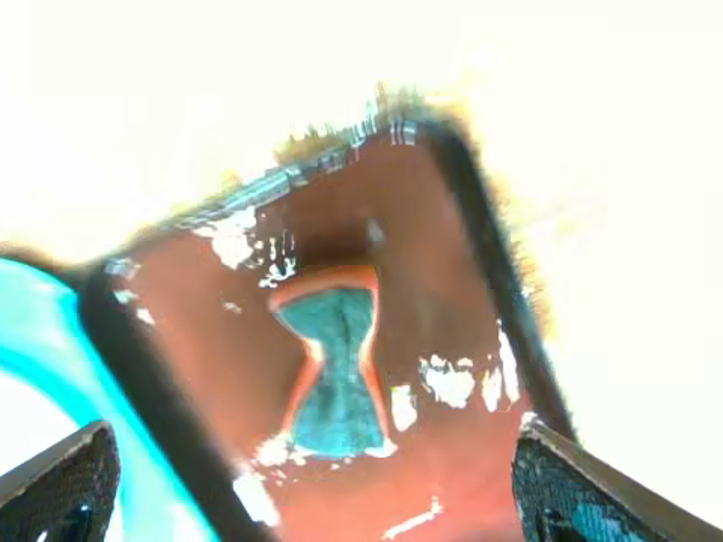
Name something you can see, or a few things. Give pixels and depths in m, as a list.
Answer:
- red-brown tray (318, 497): 0.282 m

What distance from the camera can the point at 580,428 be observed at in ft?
0.936

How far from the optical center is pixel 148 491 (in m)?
0.272

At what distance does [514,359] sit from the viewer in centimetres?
26.8

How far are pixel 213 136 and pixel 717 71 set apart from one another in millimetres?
232

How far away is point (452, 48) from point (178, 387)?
0.712ft

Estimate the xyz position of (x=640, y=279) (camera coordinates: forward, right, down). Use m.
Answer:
(0.262, 0.141, 0.004)

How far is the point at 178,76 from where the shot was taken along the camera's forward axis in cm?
21.6

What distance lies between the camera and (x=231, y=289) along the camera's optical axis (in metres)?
0.243

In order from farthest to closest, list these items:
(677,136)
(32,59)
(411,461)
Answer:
(411,461) → (677,136) → (32,59)

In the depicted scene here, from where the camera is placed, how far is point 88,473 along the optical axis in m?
0.079

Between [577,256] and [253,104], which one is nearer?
[253,104]

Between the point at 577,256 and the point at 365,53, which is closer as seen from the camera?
the point at 365,53

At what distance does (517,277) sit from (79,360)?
0.234 metres

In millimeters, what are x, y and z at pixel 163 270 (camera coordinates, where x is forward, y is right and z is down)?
(237, -100, 0)

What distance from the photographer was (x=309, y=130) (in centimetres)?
22.6

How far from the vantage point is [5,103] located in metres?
0.212
